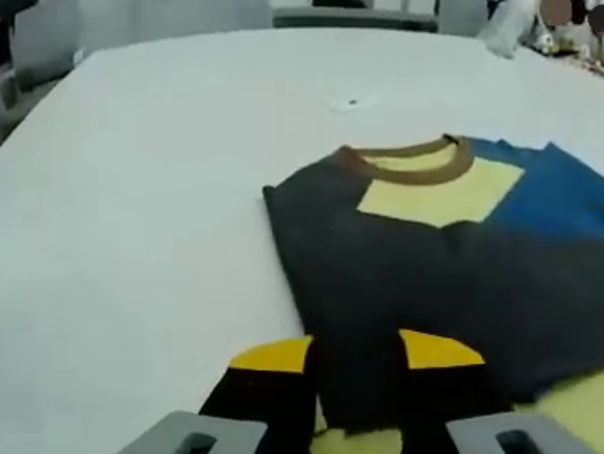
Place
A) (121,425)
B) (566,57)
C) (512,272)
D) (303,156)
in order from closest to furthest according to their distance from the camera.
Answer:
(121,425) < (512,272) < (303,156) < (566,57)

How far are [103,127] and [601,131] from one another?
738 mm

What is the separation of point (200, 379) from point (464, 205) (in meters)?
0.215

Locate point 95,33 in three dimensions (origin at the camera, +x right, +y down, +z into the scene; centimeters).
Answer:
(-139.6, -114.8, 163.9)

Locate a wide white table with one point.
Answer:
(111,216)

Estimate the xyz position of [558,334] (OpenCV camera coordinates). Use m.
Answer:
(0.135, 0.065, 0.142)

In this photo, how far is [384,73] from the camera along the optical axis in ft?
1.660

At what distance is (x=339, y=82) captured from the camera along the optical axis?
45.7 cm

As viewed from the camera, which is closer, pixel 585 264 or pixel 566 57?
pixel 585 264

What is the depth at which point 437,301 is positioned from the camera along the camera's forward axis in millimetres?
167

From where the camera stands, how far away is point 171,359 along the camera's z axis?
0.503ft

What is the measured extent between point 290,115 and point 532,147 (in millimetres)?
286

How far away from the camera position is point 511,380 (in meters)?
0.128

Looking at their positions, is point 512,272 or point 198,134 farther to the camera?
point 198,134

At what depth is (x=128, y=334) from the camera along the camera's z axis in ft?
0.531

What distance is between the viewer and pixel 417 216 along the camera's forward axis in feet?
0.754

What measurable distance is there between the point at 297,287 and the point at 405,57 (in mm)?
612

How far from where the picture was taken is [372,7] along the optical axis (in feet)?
6.265
